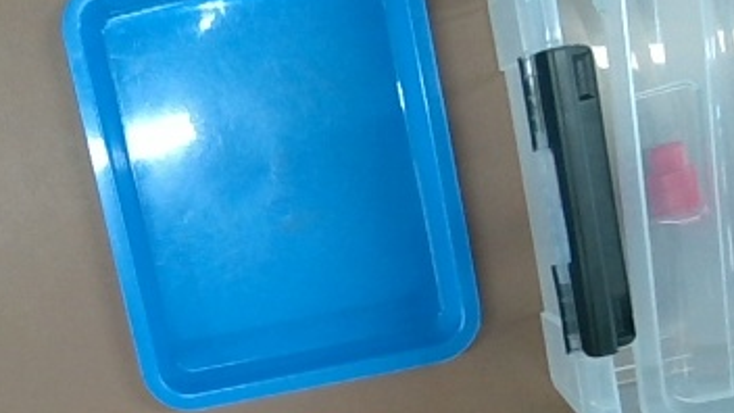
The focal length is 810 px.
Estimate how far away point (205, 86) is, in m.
0.623
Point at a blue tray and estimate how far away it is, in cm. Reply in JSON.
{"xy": [107, 176], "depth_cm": 61.2}
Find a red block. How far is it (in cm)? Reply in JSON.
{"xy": [668, 180], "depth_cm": 61.6}
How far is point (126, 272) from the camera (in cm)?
62.0
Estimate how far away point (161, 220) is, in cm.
63.7
